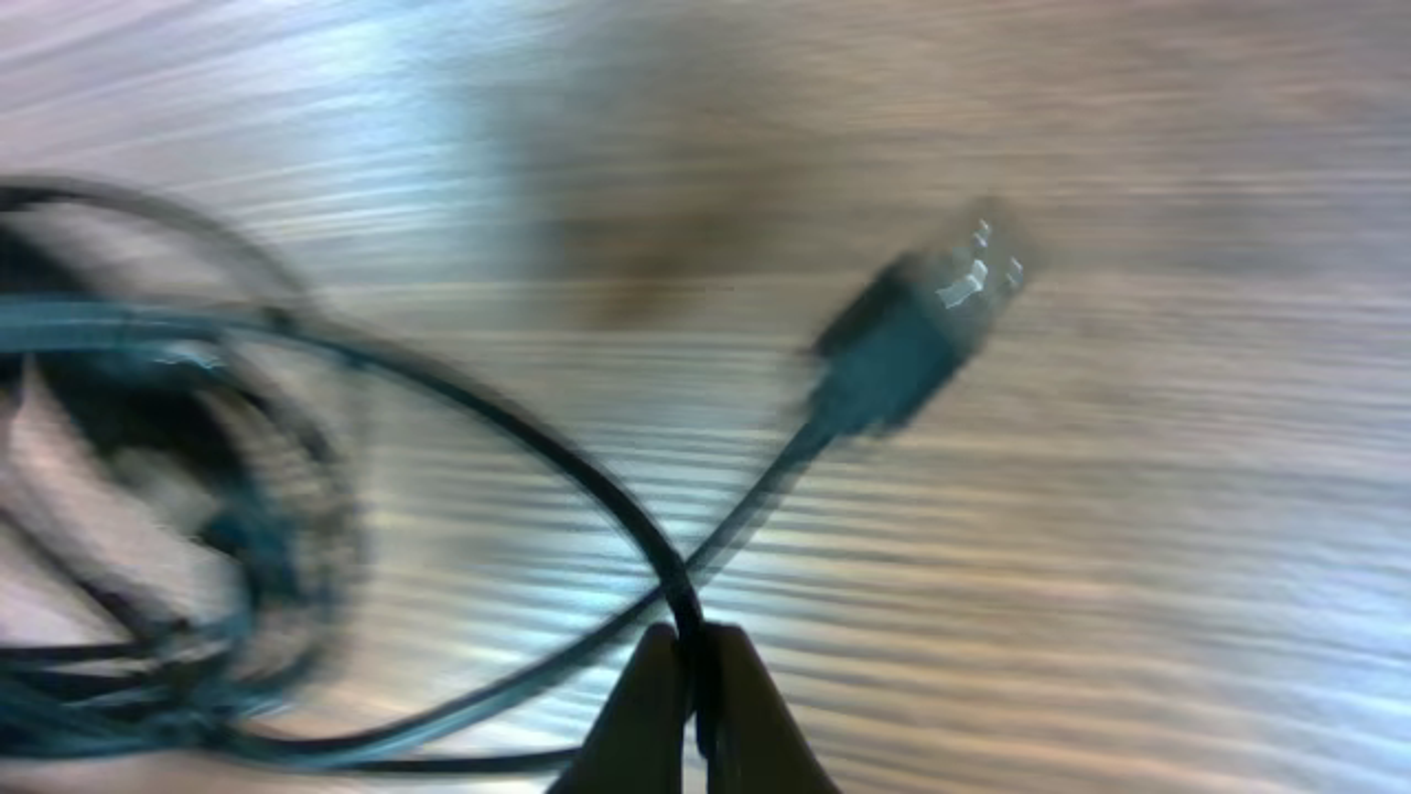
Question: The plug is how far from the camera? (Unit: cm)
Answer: 14.7

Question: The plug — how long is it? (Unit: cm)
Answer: 5.6

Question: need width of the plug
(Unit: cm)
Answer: 2.5

